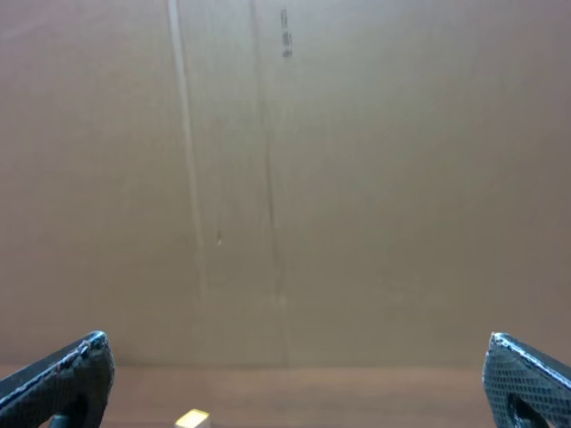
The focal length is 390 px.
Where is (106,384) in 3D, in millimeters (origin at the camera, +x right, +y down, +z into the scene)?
(-43, 41, 94)

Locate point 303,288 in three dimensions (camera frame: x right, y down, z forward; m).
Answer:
(0.031, 0.124, 0.646)

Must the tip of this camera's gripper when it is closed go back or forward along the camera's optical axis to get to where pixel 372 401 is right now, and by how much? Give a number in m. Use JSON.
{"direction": "forward", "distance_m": 0.442}

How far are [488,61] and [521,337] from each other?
415mm

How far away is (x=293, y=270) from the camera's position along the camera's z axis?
0.648 metres

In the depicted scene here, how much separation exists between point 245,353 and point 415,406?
29.8cm

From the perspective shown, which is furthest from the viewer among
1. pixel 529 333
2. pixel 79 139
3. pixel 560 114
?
pixel 79 139

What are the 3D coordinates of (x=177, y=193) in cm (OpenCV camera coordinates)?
(-18.9, -3.7, 68.5)

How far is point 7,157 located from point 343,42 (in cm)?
68.5

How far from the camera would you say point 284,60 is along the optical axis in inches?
24.23

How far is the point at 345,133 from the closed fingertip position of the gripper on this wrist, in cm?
54.3

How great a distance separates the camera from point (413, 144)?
0.582 m

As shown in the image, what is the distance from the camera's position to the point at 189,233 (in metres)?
0.687

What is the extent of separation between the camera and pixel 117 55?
2.260 ft

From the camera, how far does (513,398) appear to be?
82 millimetres

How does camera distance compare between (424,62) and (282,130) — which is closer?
(424,62)

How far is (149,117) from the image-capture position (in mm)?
685

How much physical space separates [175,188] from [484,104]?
0.516m

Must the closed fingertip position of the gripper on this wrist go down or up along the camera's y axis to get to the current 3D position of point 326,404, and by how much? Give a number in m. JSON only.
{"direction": "down", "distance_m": 0.234}

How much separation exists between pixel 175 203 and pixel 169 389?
310mm

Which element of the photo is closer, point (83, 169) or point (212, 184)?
point (212, 184)

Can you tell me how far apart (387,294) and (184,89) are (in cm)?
48.1

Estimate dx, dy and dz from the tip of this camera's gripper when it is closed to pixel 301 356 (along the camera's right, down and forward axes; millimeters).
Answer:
(25, 208, 563)

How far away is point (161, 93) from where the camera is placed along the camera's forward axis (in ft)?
2.213

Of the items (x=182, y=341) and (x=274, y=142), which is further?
(x=182, y=341)

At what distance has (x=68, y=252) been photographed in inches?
29.93

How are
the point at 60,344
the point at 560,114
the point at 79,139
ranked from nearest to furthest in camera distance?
1. the point at 560,114
2. the point at 79,139
3. the point at 60,344
